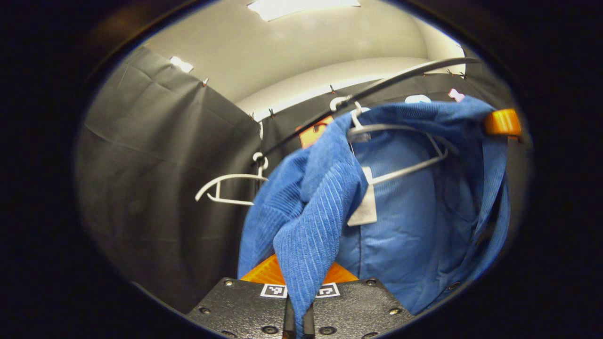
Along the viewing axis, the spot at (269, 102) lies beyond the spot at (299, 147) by 115 cm.
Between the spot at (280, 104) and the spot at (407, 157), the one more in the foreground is the spot at (407, 157).
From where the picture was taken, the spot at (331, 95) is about 96 cm away.
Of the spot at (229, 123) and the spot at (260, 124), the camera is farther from the spot at (260, 124).
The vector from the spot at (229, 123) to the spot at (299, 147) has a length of 51 cm.
